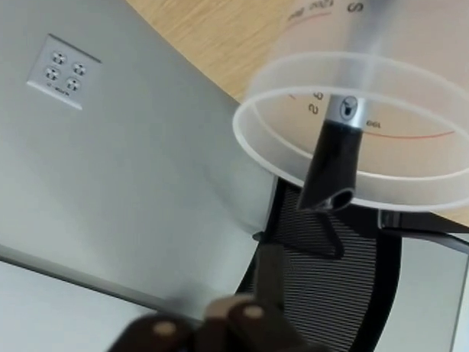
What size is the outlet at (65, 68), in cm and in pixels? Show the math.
Real size: about 12.2 cm
Edge pixels: (53, 97), (75, 46)
Size in the image = sqrt((75 - 53)^2 + (97 - 46)^2) = 56 px
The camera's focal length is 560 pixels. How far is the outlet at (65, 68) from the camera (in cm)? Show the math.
Depth = focal length * real size / size in the image = 560 * 12.2 / 56 = 122.0 cm
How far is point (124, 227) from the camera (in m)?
1.251
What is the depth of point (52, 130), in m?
1.173
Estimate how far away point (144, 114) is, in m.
1.292
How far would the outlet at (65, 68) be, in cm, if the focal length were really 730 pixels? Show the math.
Depth = focal length * real size / size in the image = 730 * 12.2 / 56 = 159.0 cm
